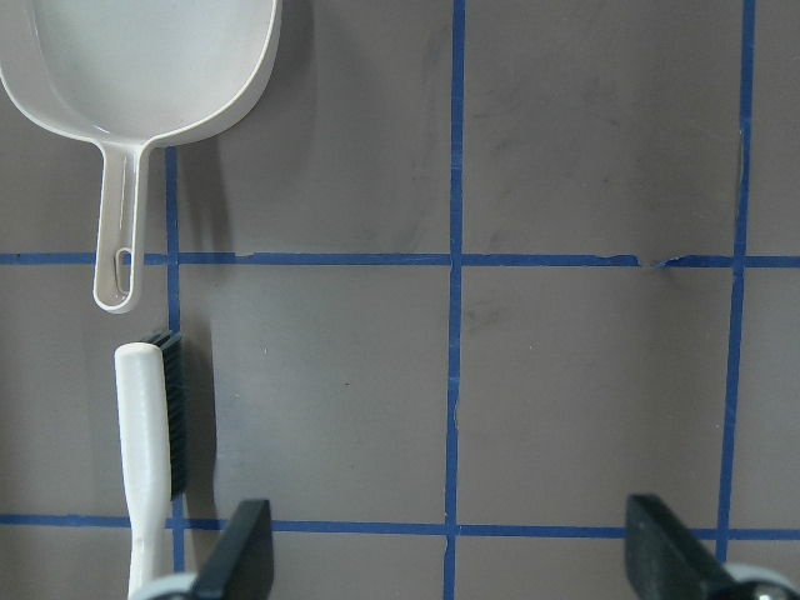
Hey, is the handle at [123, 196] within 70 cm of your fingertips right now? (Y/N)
Y.
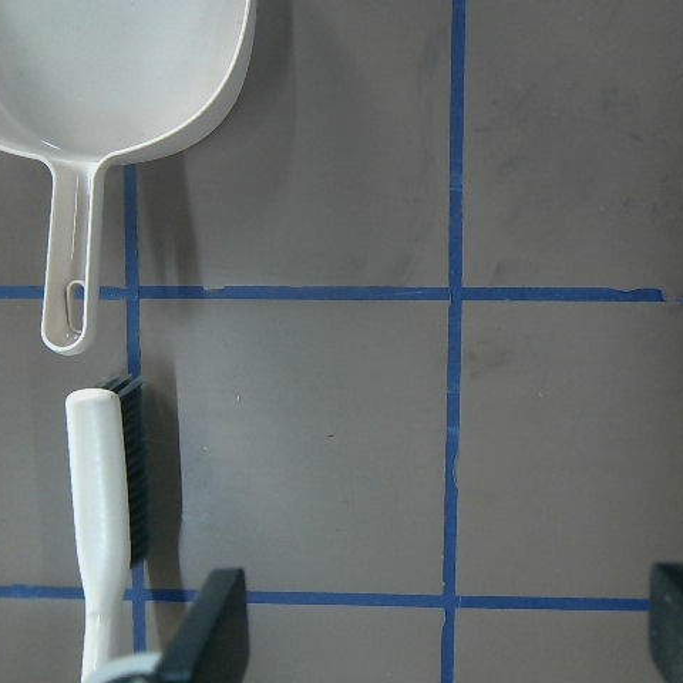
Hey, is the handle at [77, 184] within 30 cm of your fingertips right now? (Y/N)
N.
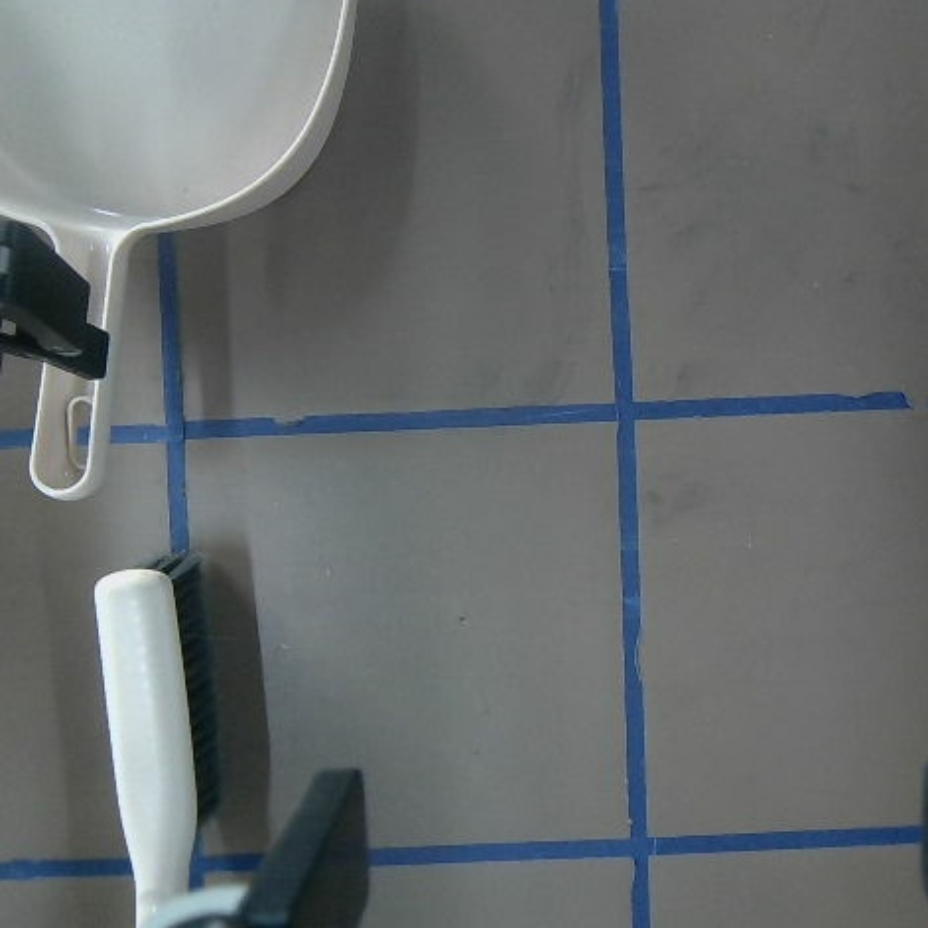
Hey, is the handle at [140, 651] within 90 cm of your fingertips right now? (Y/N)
Y.
